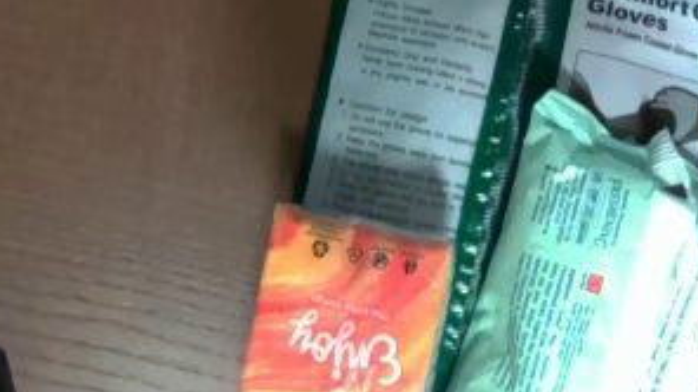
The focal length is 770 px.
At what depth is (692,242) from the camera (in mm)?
214

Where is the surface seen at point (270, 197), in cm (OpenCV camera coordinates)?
(-2.5, 0.0, 24.6)

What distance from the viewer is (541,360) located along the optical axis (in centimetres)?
21.5

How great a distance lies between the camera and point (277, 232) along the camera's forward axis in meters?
0.21

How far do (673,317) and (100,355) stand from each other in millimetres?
172

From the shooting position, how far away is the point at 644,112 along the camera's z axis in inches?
9.38

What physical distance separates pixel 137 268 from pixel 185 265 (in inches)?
0.58

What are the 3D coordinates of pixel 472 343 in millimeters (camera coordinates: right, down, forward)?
(35, 41, 222)

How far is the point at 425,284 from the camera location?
203 millimetres

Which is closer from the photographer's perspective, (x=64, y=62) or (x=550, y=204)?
(x=550, y=204)

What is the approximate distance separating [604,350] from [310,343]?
0.08m

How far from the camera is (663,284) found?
0.703 feet

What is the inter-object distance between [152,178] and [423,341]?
0.332 ft

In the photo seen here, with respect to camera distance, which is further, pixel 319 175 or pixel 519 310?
pixel 319 175

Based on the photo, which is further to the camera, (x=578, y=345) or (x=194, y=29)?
(x=194, y=29)

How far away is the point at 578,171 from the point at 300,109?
0.290ft

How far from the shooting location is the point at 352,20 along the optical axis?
23.8cm

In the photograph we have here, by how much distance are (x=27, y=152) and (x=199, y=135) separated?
0.179 feet

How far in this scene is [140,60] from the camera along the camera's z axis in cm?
24.3

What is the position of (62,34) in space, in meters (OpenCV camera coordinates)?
(-0.092, -0.052, 0.242)

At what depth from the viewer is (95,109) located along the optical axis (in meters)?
0.24
